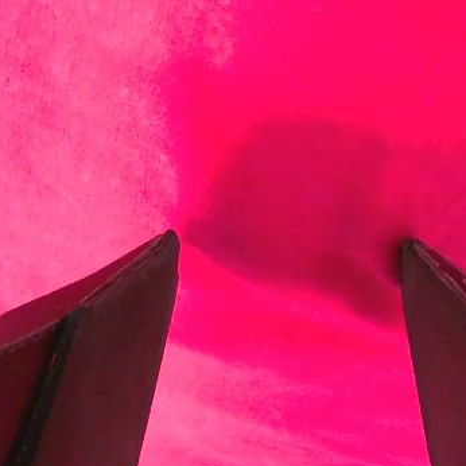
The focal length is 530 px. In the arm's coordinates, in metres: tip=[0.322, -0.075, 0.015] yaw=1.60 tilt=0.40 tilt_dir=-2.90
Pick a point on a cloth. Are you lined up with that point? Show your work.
Cloth: pixel (301, 63)
Where the gripper would land: (290, 240)
Offset right in the image ≈ 0.004 m
Offset up in the image ≈ 0.052 m
Image right, in the arm's axes = (cos(yaw), sin(yaw)) = (cos(1.60), sin(1.60)) = (-0.029, 1.000)
Image up, in the arm's axes = (-sin(yaw), cos(yaw)) = (-1.000, -0.029)
Move = offset right · image right + offset up · image up = 0.004 · (-0.029, 1.000) + 0.052 · (-1.000, -0.029) = (-0.052, 0.002) m
Goal = tip + move = (0.322, -0.075) + (-0.052, 0.002) = (0.270, -0.073) m
Length of the move = √((-0.052)² + 0.002²) = 0.052 m
Lined up (within 0.02 m)? 0.052 ≥ 0.02, so no
